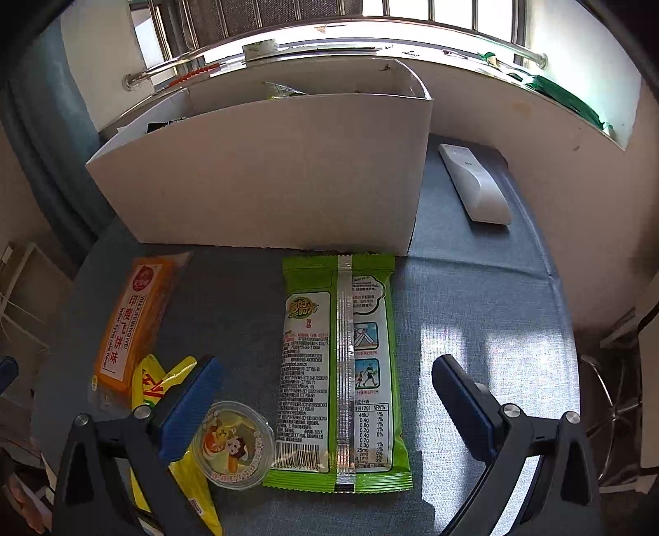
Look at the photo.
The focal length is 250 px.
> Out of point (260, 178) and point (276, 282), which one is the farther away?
Comparing point (276, 282) and point (260, 178), the more distant object is point (276, 282).
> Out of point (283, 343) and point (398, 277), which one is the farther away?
Comparing point (398, 277) and point (283, 343), the more distant object is point (398, 277).
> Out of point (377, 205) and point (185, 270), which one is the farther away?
Comparing point (185, 270) and point (377, 205), the more distant object is point (185, 270).
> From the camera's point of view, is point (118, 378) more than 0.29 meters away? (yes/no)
No.
